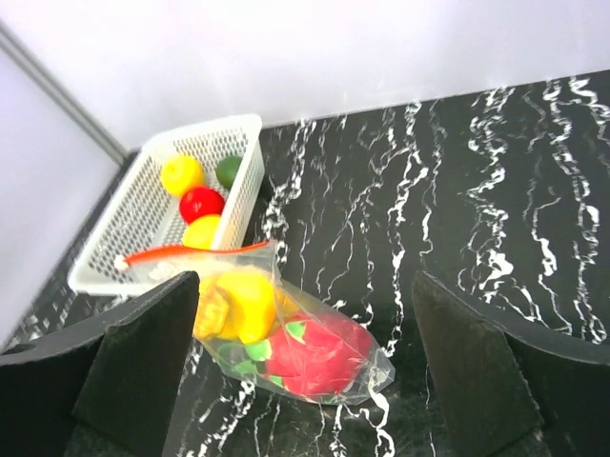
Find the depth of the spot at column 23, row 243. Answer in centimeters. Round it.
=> I'd estimate 77 centimeters.
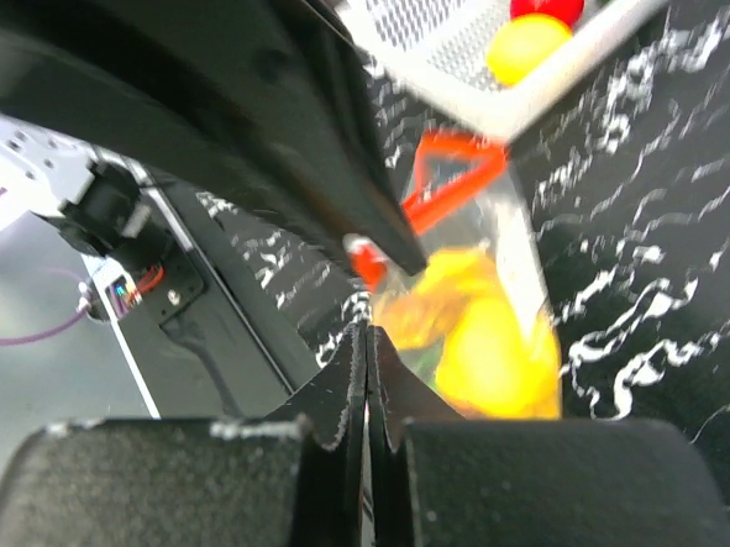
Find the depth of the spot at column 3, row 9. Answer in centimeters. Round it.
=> I'd estimate 9 centimeters.
